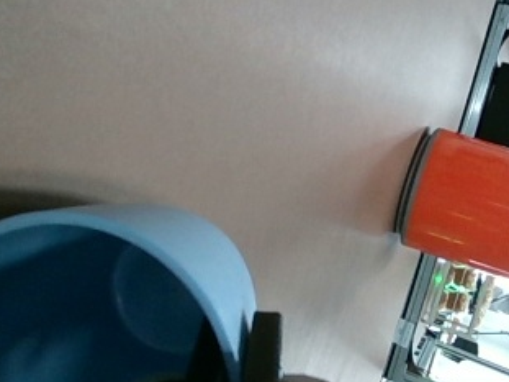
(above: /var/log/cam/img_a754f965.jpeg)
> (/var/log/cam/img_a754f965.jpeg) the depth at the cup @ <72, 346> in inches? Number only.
8.1
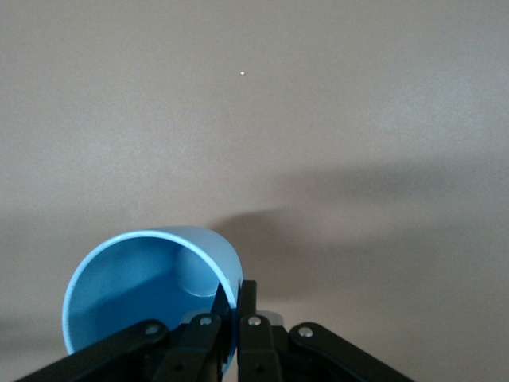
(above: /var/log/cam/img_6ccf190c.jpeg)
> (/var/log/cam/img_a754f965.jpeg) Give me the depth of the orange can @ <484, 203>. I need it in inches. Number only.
32.1
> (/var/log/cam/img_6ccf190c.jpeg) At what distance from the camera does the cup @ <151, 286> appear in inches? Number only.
7.6
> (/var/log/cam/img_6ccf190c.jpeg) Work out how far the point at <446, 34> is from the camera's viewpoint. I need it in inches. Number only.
9.6
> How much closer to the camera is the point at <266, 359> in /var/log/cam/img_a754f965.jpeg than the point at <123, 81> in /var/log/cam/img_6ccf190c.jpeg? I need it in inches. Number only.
4.4
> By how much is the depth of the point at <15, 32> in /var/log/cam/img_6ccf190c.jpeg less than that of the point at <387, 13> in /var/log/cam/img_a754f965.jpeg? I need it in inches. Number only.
9.9
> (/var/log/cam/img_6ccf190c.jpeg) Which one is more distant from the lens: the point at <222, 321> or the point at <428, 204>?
point at <428, 204>
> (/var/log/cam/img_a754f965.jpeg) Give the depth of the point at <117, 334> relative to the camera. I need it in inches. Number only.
8.9
